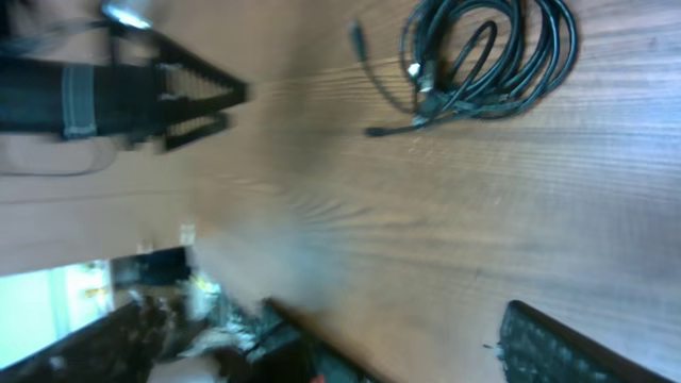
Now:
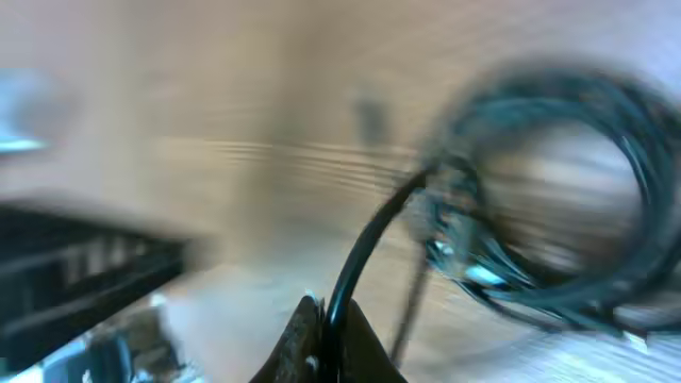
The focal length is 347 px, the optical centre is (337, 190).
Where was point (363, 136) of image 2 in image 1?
[356, 50]
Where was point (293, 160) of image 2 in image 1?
[307, 79]
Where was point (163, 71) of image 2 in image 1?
[202, 32]
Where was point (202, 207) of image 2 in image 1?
[234, 137]
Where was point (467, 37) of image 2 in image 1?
out of view
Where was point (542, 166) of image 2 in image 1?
[456, 46]
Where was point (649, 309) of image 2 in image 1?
[506, 115]
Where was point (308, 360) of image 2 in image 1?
on the gripper
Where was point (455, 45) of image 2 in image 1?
out of view
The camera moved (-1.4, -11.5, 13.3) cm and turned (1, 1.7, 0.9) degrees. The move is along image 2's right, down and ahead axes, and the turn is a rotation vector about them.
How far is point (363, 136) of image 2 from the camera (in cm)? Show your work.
In image 1: (356, 50)
Lens distortion: small
With the camera's turn undone = (356, 50) rotated by (-1, -1.7, -0.9) degrees = (343, 57)
Shift in y = 57 − 136 = -79 px
Pixels from centre = 57 − 190 = -133 px
Depth = (focal length × move down − pixels from centre × move ahead) ÷ shift = (347 × (-11.5) − (-133) × 13.3) ÷ (-79) = (-3990.5 − (-1768.9)) ÷ (-79) = -2221.6 ÷ (-79) = 28.1 cm
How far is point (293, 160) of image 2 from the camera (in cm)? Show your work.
In image 1: (307, 79)
Lens distortion: small
With the camera's turn undone = (307, 79) rotated by (-1, -1.7, -0.9) degrees = (295, 86)
Shift in y = 86 − 160 = -74 px
Pixels from centre = 86 − 190 = -104 px
Depth = (focal length × move down − pixels from centre × move ahead) ÷ shift = (347 × (-11.5) − (-104) × 13.3) ÷ (-74) = (-3990.5 − (-1383.2)) ÷ (-74) = -2607.3 ÷ (-74) = 35.2 cm
